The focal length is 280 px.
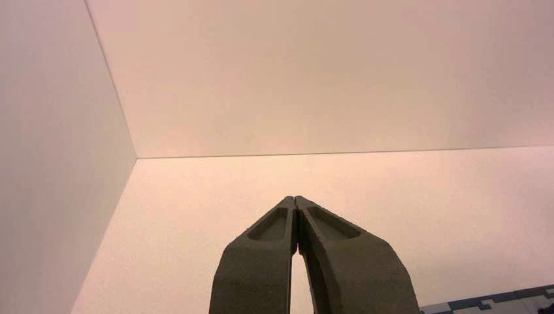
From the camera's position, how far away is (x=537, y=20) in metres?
0.546

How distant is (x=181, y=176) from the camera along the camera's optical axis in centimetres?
63.9

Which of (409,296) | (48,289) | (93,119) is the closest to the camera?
(409,296)

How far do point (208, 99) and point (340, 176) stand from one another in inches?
13.34

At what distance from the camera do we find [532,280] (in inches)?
18.76

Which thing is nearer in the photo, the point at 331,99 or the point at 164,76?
the point at 164,76

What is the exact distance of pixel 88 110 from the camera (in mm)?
479

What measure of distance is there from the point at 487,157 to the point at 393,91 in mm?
327

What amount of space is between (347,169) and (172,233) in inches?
15.88

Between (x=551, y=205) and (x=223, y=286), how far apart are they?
0.801 meters

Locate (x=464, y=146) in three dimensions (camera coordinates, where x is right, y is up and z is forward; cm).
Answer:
(49.3, 3.0, 73.6)

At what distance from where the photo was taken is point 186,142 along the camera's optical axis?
66.1cm

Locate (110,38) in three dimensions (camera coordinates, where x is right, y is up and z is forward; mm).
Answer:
(-301, 216, 509)

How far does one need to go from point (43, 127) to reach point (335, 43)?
493mm

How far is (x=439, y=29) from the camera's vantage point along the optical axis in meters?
0.542

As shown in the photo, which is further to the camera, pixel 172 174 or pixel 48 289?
pixel 172 174

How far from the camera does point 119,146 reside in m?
0.587

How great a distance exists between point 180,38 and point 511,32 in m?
0.644

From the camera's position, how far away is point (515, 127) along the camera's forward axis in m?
0.709

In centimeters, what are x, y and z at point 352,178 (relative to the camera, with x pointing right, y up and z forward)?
(17.4, -4.6, 64.6)

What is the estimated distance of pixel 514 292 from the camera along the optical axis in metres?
0.378

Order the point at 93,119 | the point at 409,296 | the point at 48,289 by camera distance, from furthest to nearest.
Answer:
the point at 93,119 > the point at 48,289 > the point at 409,296

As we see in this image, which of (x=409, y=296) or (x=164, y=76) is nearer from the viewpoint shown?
(x=409, y=296)
